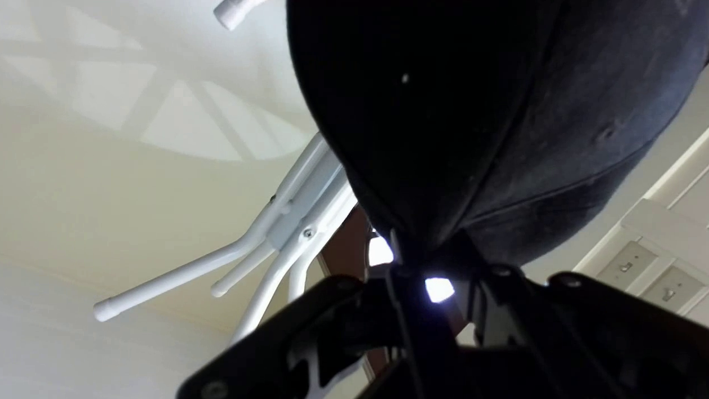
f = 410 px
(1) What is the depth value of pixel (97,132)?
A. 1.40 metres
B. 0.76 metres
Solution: A
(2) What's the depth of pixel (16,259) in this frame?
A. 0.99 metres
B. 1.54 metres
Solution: B
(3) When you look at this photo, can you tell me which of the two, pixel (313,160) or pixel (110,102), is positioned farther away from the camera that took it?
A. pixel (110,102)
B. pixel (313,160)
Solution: A
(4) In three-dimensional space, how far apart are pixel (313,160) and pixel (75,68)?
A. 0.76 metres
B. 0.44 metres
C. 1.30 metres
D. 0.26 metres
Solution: C
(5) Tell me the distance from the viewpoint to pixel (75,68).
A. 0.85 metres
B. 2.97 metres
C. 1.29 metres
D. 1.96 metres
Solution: C
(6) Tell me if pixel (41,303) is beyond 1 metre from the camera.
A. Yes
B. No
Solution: A
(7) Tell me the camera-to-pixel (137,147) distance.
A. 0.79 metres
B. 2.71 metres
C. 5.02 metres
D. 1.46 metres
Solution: D
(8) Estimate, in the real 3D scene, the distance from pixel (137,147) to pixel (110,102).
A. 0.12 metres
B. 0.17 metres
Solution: B
